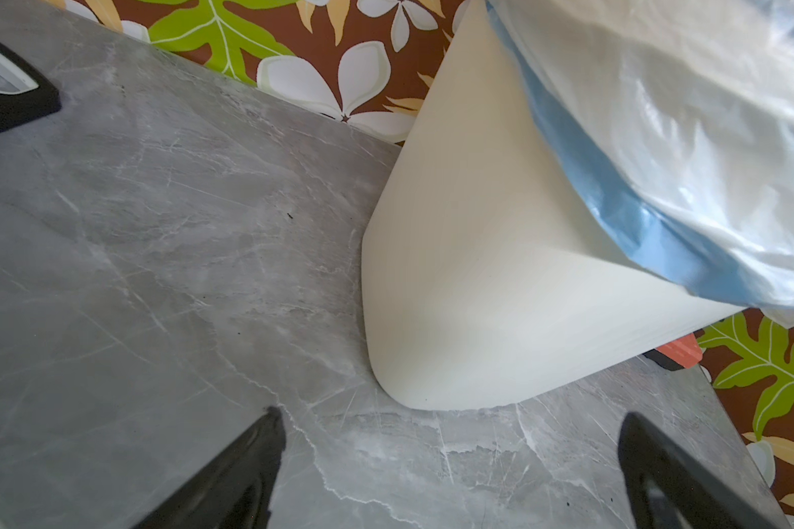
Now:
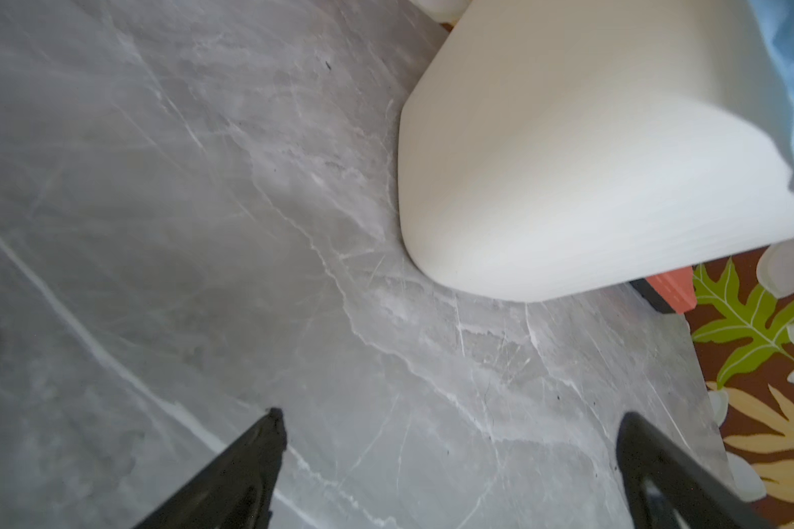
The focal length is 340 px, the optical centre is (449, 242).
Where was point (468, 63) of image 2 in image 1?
[402, 204]
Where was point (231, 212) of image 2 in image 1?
[194, 390]
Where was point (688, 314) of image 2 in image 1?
[702, 362]
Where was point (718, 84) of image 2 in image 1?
[580, 238]
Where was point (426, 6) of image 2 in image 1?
[381, 132]
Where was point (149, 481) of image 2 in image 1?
out of view
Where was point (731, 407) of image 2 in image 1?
[778, 459]
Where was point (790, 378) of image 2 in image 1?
out of view
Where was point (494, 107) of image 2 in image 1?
[424, 249]
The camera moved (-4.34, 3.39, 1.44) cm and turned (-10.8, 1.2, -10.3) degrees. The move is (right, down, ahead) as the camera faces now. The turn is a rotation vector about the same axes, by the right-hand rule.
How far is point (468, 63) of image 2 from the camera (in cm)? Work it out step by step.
Match in image 1: (402, 204)
Lens distortion: small, but non-square pixels can throw off triangulation
Depth by eye ≈ 22.9 cm
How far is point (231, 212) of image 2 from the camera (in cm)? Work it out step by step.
Match in image 1: (194, 390)
Lens distortion: small, but non-square pixels can throw off triangulation
Depth by eye ≈ 21.1 cm
